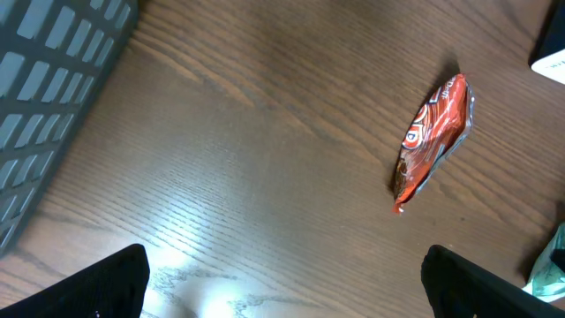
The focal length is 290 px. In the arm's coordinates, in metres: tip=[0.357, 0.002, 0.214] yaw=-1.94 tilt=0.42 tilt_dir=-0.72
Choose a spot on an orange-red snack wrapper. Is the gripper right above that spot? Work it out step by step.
Orange-red snack wrapper: pixel (440, 127)
Going straight down, the gripper lands at: (252, 177)
Offset right in the picture ≈ 0.203 m
Offset up in the picture ≈ 0.057 m
Picture right, in the arm's axes = (cos(yaw), sin(yaw)) = (cos(-1.94), sin(-1.94)) = (-0.361, -0.933)
Picture up, in the arm's axes = (-sin(yaw), cos(yaw)) = (0.933, -0.361)
Move = offset right · picture right + offset up · picture up = 0.203 · (-0.361, -0.933) + 0.057 · (0.933, -0.361) = (-0.020, -0.210) m
Goal = tip + move = (0.357, 0.002) + (-0.020, -0.210) = (0.337, -0.208) m
Distance to move = √((-0.020)² + (-0.210)²) = 0.211 m
Lined up (within 0.02 m)? 0.211 ≥ 0.02, so no
